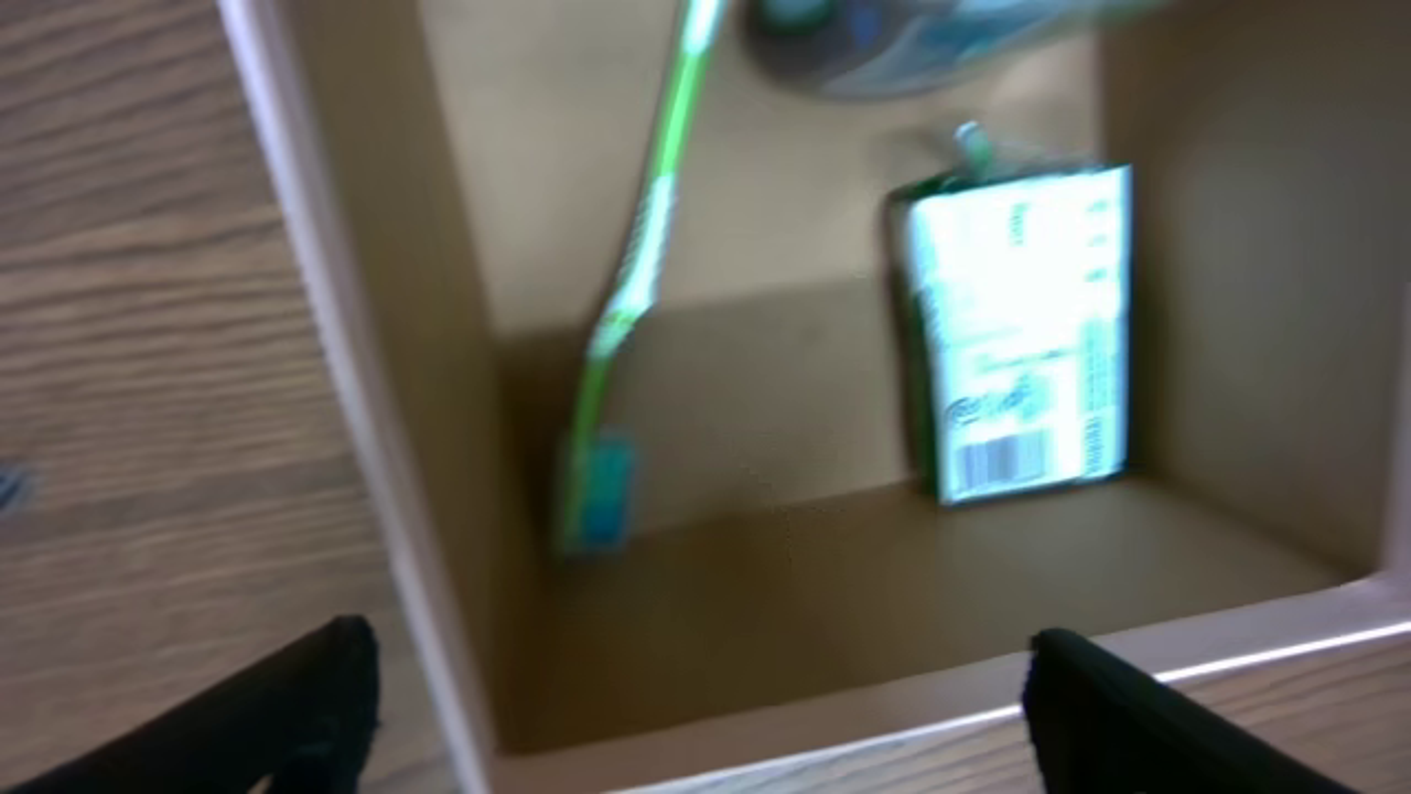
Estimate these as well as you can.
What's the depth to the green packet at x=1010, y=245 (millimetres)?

188 mm.

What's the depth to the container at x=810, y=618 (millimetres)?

171 mm.

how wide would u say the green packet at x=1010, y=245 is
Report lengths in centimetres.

6 cm.

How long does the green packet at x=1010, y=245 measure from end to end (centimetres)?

9 cm.

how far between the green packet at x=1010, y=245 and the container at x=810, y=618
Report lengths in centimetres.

11 cm.

